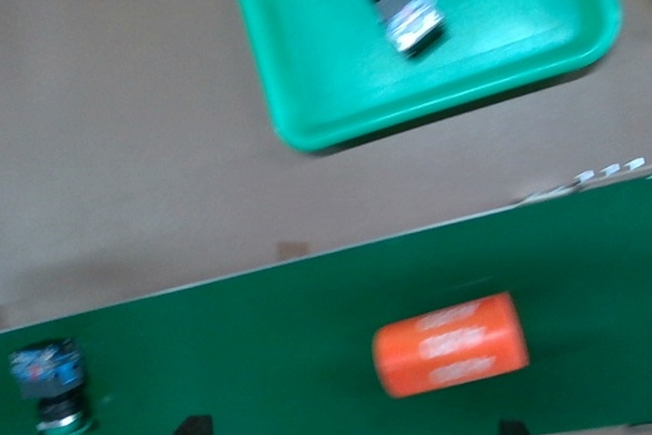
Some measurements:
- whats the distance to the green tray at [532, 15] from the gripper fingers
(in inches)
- 12.2 in away.
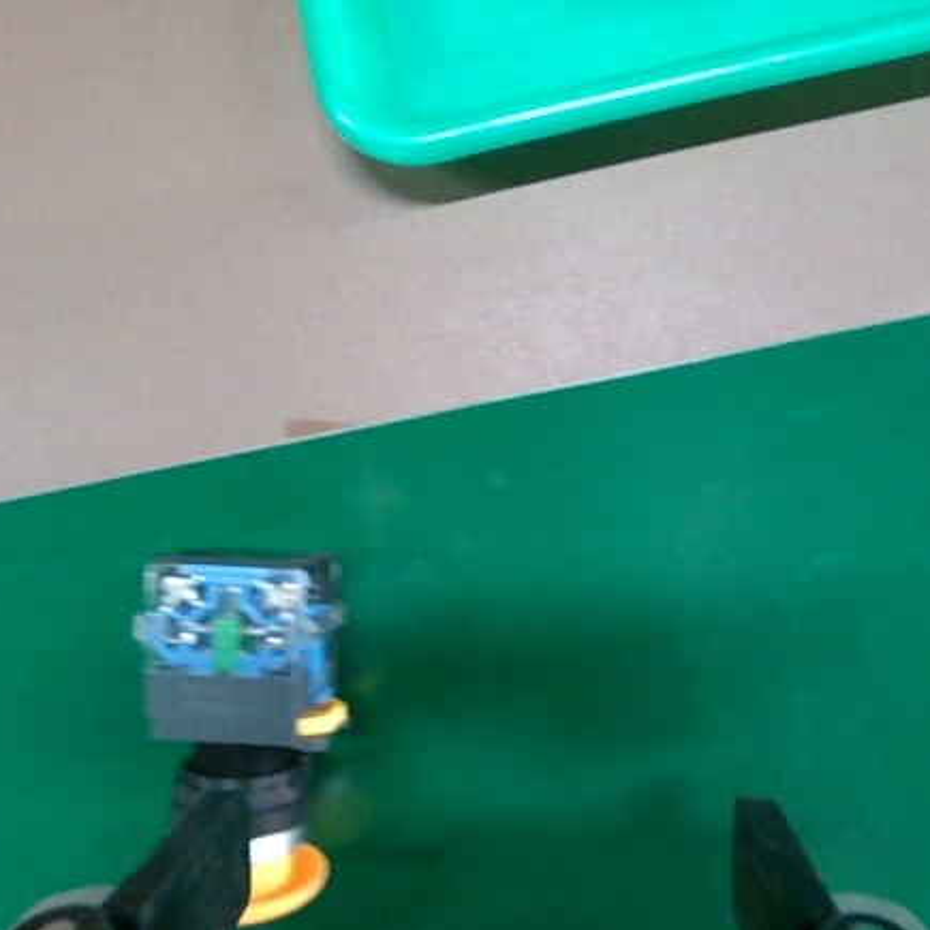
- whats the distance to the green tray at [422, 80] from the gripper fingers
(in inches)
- 8.8 in away.
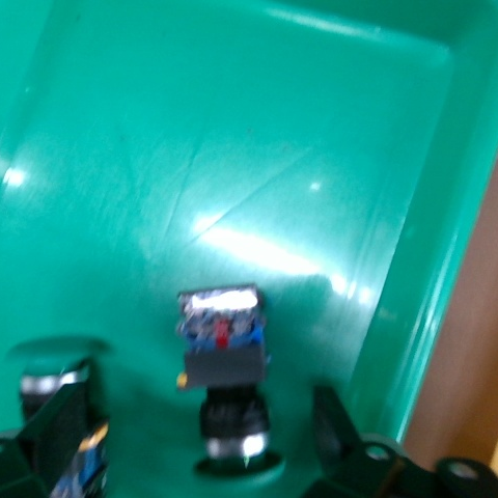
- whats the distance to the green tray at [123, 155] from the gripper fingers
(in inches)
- 4.9 in away.
